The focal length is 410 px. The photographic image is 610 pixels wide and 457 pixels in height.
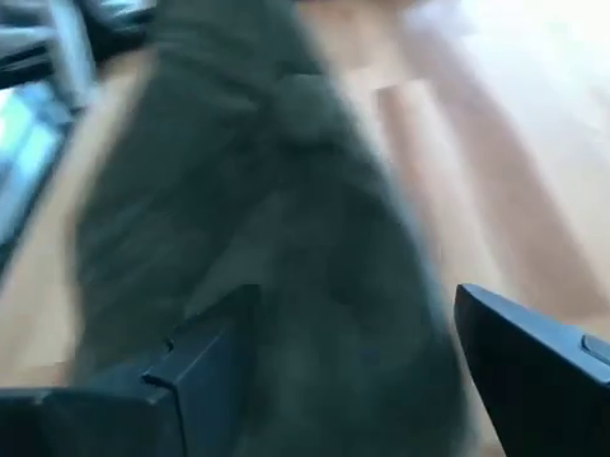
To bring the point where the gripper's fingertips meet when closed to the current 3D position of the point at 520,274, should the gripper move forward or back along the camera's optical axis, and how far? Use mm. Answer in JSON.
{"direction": "forward", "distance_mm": 113}

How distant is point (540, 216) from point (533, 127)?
3.26 inches

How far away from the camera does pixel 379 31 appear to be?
42.5 cm

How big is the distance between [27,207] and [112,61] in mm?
264

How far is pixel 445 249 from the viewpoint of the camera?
0.805 feet

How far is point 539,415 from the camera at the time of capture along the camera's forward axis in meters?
0.070

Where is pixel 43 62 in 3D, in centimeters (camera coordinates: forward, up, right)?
(58.2, 23.1, -36.3)

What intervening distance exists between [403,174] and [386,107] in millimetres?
83

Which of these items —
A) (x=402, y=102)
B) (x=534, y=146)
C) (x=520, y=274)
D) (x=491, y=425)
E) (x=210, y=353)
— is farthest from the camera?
(x=402, y=102)

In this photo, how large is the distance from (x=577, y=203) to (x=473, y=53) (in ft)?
0.611

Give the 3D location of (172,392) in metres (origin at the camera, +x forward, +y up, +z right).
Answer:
(0.057, -0.023, -0.018)

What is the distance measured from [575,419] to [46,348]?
31.6 centimetres

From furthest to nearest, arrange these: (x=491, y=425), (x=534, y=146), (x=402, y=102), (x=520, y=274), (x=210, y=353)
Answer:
(x=402, y=102), (x=534, y=146), (x=520, y=274), (x=491, y=425), (x=210, y=353)

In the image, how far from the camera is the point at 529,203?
0.248 m

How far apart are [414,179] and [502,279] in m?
0.096

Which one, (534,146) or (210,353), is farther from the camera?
(534,146)

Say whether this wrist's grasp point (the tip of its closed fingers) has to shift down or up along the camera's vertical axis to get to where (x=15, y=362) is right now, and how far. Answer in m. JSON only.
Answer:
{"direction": "down", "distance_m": 0.072}

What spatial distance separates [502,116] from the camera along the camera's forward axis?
30.1 centimetres

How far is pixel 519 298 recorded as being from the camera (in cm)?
21.4

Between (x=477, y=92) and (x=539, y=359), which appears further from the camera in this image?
(x=477, y=92)

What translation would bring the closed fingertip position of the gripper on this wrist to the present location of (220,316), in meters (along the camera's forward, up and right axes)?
(-0.026, 0.001, -0.033)

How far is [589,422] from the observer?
0.192ft

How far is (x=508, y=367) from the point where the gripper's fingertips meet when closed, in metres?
0.040

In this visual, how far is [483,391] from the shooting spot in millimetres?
89

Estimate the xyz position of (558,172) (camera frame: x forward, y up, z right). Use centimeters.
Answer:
(25.7, 3.7, 16.5)

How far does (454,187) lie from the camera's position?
0.273 metres
